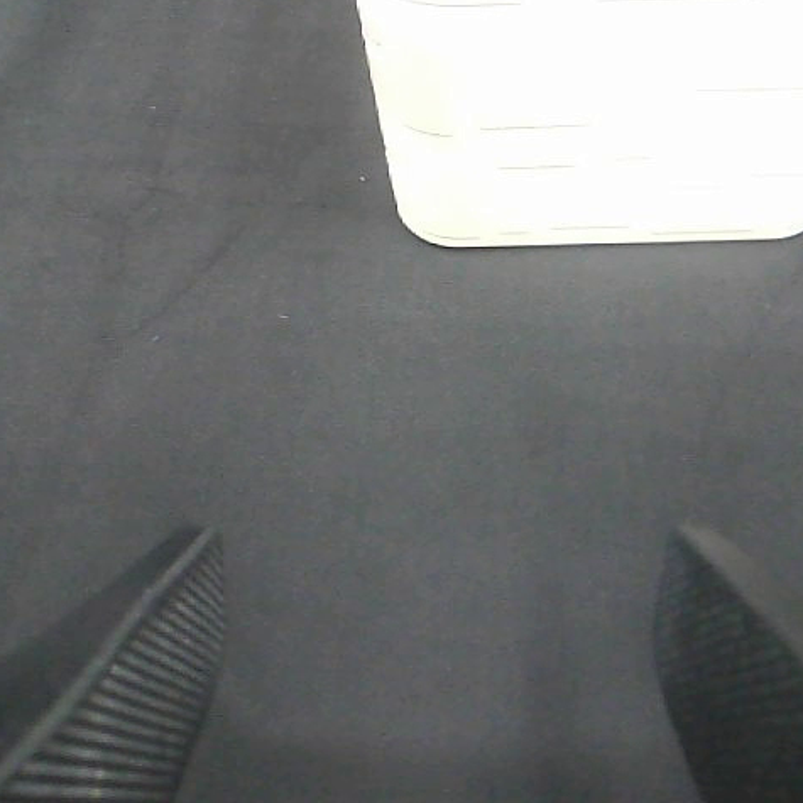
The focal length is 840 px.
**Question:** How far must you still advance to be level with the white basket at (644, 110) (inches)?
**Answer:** About 10.1in along the axis.

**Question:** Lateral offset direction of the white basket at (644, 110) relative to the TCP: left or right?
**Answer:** right

